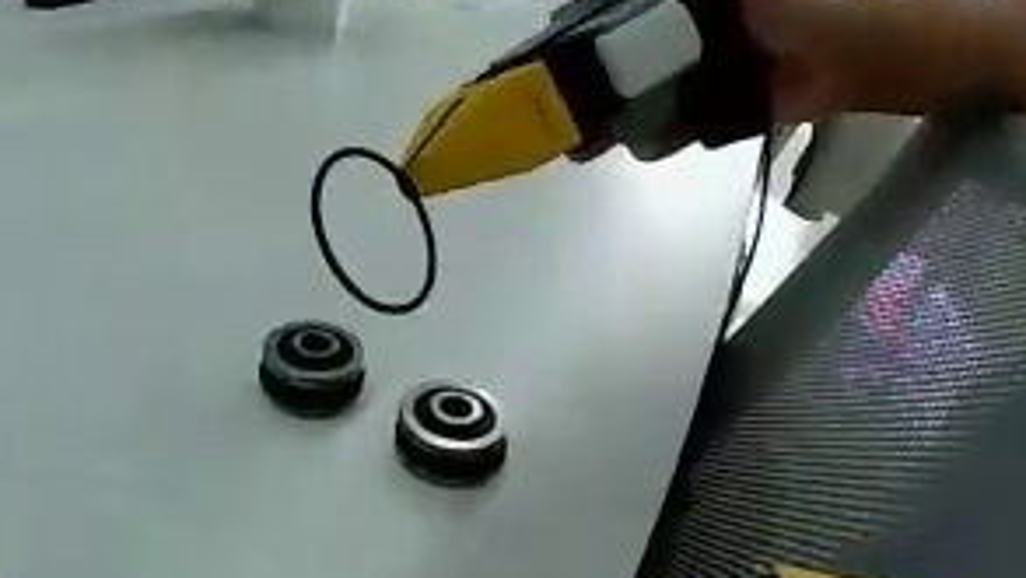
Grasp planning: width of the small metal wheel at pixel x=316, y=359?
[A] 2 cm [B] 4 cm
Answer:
B
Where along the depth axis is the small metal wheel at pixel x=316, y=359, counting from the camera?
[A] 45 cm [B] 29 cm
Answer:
B
